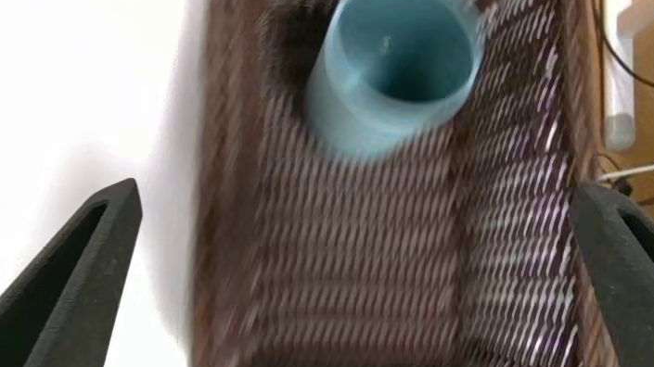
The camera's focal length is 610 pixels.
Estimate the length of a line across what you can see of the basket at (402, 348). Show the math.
True span ≈ 19.6 cm
Edge pixels: (200, 178), (590, 178)
Span in pixels = 590 - 200 = 390 px
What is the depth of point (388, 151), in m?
0.40
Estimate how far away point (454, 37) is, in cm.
31.9
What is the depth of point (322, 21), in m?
0.40
